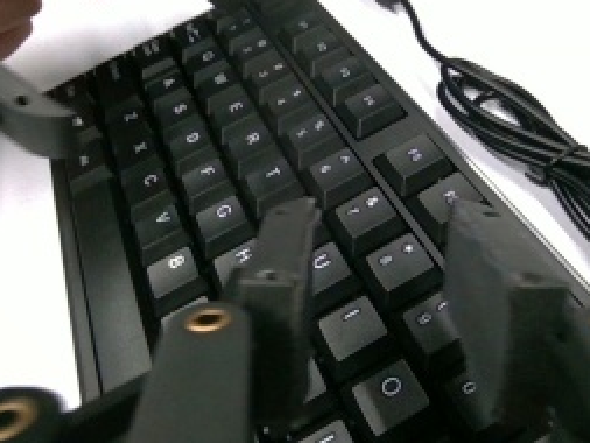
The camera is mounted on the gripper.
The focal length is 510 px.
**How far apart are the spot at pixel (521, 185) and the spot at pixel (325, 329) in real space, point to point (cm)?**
8.2 centimetres

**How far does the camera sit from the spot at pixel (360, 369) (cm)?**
12.1 centimetres

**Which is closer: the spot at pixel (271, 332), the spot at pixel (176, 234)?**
the spot at pixel (271, 332)

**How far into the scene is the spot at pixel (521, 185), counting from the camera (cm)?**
15.8 centimetres

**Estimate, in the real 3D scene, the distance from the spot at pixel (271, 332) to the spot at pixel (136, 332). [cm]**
8.4 centimetres

